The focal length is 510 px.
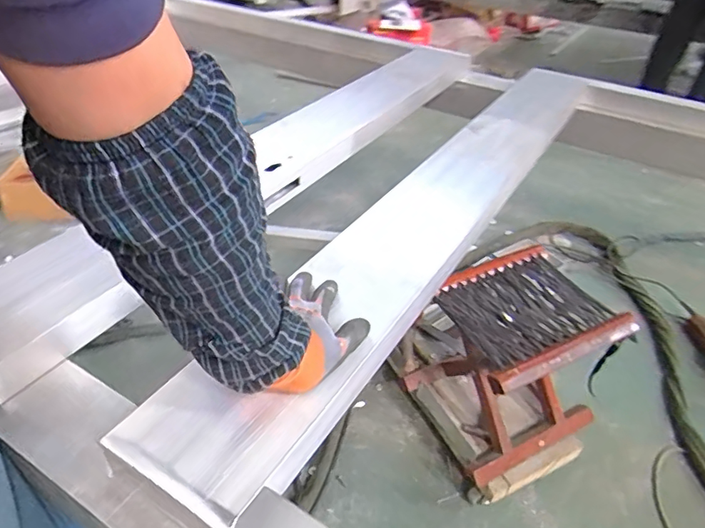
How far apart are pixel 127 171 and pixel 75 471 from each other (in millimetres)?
359

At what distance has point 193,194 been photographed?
0.295 metres

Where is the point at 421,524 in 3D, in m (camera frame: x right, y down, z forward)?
(0.135, 0.510, 0.998)

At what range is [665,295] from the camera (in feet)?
5.191

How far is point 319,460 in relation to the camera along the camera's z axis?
1061 millimetres

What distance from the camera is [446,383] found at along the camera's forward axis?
3.648 ft

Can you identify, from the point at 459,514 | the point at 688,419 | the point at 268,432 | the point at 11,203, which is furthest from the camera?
the point at 11,203

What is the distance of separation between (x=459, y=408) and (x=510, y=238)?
78.0 centimetres

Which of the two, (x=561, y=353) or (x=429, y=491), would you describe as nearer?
(x=561, y=353)

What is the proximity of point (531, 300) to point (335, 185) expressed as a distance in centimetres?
107.6

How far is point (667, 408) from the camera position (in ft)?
3.972

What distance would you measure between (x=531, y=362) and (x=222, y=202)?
2.203 ft

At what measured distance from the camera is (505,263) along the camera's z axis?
3.349 ft

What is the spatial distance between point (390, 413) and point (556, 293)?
47.4cm

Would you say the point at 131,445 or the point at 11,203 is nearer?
the point at 131,445

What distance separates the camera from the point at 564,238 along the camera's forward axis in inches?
67.01

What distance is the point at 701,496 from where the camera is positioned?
1.094 m

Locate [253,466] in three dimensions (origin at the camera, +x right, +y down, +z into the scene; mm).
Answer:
(-87, 178, 449)

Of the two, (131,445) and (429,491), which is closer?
(131,445)

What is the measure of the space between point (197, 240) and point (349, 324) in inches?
10.74

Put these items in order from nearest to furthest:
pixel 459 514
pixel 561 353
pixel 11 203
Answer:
pixel 561 353 → pixel 459 514 → pixel 11 203

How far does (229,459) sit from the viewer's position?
1.487 ft

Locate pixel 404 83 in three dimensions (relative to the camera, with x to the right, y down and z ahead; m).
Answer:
(0.131, -0.459, 1.294)
